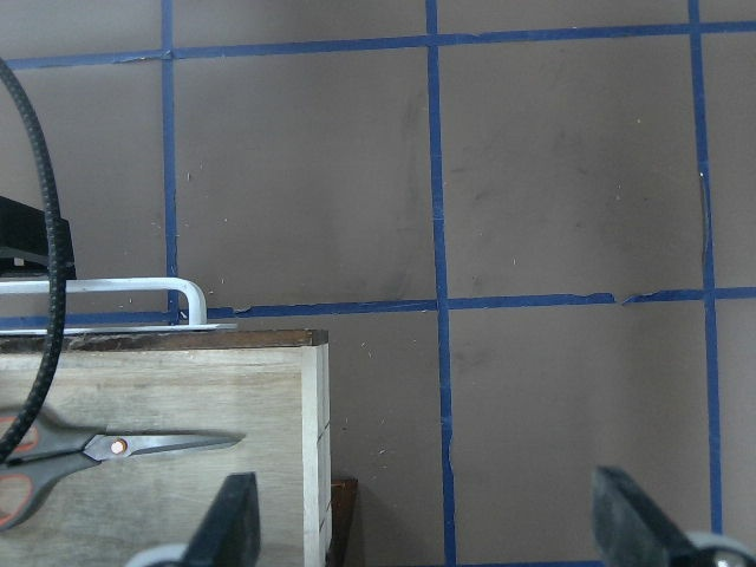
The straight-line distance between the gripper tips and the scissors is 0.311 m.
